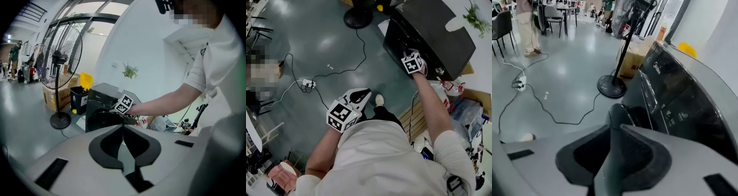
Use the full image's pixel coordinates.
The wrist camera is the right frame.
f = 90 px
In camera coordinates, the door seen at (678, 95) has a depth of 134 mm.
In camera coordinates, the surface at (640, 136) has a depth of 82 mm.
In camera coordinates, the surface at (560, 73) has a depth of 1095 mm.
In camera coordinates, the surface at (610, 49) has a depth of 1944 mm.
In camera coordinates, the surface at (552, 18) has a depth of 1269 mm.
